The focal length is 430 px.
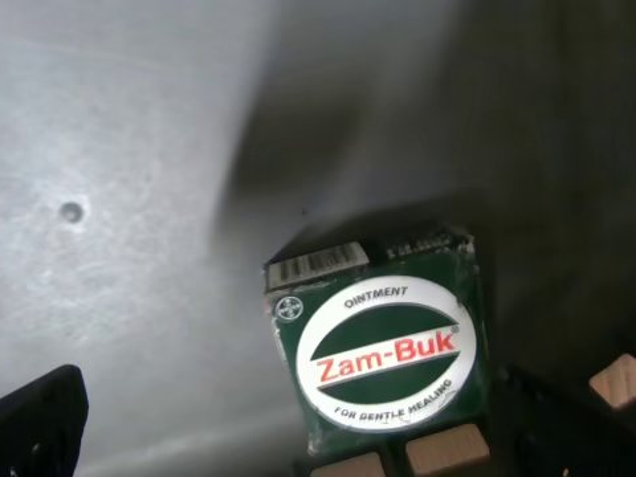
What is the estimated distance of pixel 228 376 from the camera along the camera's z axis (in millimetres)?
156

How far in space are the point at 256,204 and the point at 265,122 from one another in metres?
0.025

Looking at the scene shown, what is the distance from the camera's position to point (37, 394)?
78 mm

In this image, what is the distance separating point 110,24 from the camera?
11.3cm

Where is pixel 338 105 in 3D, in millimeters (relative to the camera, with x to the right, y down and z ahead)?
(6, -39, 127)

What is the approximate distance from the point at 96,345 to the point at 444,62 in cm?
14.6

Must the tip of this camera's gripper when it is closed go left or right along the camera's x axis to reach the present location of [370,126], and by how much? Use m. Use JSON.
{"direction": "right", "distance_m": 0.024}

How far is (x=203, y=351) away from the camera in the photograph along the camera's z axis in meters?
0.151

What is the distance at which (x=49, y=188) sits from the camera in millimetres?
126

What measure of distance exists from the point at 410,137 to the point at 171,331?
10.2 cm

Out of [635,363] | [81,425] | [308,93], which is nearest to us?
[81,425]

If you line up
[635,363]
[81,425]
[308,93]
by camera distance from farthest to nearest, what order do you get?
[635,363] > [308,93] > [81,425]

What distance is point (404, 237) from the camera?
13.8 centimetres

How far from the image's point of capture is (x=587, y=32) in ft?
0.419

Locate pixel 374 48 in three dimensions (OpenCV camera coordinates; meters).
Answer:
(0.016, -0.054, 0.123)

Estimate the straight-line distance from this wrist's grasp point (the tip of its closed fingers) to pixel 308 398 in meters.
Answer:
0.044

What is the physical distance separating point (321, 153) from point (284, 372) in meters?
0.080

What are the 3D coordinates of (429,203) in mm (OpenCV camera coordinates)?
(35, -11, 141)

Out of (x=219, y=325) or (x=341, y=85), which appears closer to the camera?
(x=341, y=85)

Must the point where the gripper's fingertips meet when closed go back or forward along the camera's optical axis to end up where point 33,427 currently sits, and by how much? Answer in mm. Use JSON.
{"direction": "back", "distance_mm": 18}

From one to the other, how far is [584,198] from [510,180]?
2.6 centimetres

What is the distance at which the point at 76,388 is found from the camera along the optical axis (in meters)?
0.091

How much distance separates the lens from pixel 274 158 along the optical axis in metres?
0.131

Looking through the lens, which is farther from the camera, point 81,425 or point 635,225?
point 635,225

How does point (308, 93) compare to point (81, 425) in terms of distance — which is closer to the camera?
point (81, 425)

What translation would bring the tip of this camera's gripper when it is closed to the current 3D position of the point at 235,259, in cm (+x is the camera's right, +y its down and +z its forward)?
(-1.9, -2.7, 4.6)

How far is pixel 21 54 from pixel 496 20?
133 millimetres
